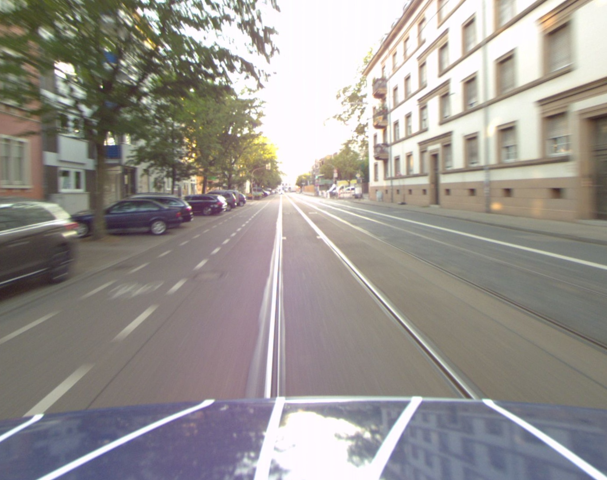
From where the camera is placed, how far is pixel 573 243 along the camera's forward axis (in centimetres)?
1224

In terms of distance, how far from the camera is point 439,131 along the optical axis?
2642 centimetres

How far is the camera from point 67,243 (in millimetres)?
7474

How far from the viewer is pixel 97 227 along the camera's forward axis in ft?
42.7

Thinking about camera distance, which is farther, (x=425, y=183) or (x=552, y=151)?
(x=425, y=183)

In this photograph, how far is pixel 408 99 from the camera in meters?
32.0

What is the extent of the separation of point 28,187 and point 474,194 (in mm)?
22143

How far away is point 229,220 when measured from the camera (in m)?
22.8

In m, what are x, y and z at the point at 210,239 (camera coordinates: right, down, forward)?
(-3.42, -0.07, 14.54)

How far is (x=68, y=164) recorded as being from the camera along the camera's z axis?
1927 cm

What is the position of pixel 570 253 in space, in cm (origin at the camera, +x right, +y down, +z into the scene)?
(646, 28, 1029)

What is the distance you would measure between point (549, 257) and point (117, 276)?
9798 mm

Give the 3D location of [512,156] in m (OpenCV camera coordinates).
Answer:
(9.83, -4.01, 19.36)

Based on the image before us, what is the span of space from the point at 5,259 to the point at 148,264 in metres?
4.20

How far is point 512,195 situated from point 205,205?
17850 mm

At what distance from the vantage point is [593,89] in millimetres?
13401

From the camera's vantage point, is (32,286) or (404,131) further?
(404,131)

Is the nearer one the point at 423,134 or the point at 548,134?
the point at 548,134

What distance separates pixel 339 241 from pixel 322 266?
162 inches

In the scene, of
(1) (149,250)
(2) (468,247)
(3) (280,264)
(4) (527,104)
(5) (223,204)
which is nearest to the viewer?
(3) (280,264)

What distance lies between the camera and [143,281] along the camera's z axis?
7.99 meters

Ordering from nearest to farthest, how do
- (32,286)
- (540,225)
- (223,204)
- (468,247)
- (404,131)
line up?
1. (32,286)
2. (468,247)
3. (540,225)
4. (223,204)
5. (404,131)

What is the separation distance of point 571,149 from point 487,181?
5.96 meters
